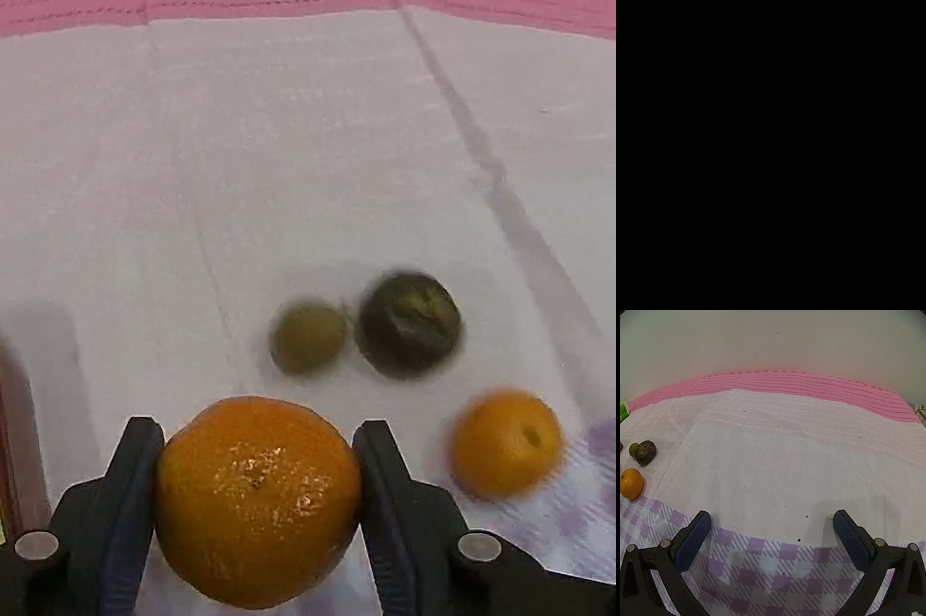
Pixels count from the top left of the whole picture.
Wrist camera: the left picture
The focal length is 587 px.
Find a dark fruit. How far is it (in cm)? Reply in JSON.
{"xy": [411, 325], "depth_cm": 19.4}
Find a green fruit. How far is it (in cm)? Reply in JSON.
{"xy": [308, 340], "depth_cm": 19.1}
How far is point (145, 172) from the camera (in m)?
0.235
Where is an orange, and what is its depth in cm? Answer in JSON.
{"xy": [258, 500], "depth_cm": 9.5}
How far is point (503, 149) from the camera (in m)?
0.267
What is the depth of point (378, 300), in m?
0.199
